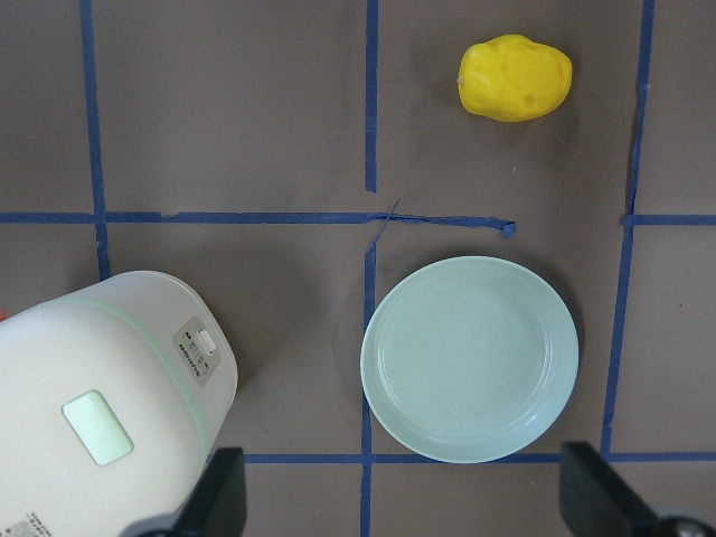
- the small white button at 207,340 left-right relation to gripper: Left.
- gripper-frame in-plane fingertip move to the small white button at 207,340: Left by 13.5 cm; down by 2.2 cm.
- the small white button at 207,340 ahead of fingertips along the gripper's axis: 25.1 cm.
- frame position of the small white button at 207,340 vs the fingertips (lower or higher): Higher.
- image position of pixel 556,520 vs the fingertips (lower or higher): Lower.
